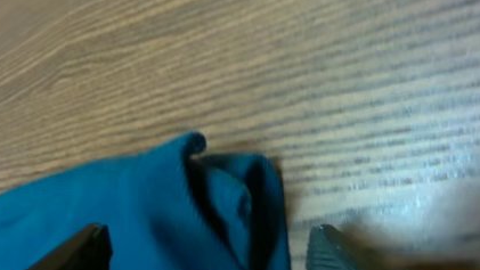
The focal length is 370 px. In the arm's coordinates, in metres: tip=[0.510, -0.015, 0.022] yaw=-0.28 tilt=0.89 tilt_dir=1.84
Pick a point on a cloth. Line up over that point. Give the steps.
Cloth: at (189, 207)
Spot straight below the gripper: (252, 239)
Gap right in the image ≈ -0.020 m
Gap up in the image ≈ 0.010 m
Image right, in the arm's axes = (cos(yaw), sin(yaw)) = (cos(-0.28), sin(-0.28)) = (0.961, -0.276)
Image up, in the arm's axes = (-sin(yaw), cos(yaw)) = (0.276, 0.961)
Move = gap right × image right + gap up × image up = -0.020 × (0.961, -0.276) + 0.010 × (0.276, 0.961) = (-0.016, 0.015) m
New position = tip + move = (0.510, -0.015) + (-0.016, 0.015) = (0.494, 0.000) m
Distance to move = √((-0.016)² + 0.015²) = 0.022 m
Lined up before moving (within 0.02 m)? 0.022 ≥ 0.02, so no
